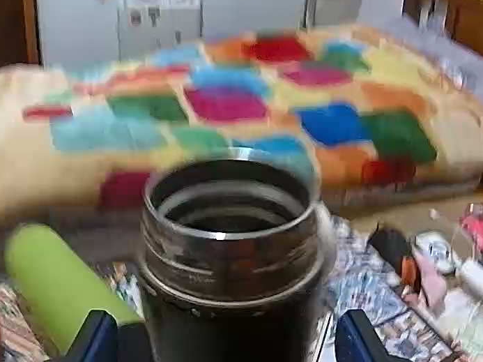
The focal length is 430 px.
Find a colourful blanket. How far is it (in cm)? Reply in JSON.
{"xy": [5, 148], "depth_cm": 57.3}
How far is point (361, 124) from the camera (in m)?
0.86
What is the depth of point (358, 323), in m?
0.11
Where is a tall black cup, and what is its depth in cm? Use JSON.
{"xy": [237, 252], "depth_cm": 11.1}
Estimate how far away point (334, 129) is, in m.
0.83
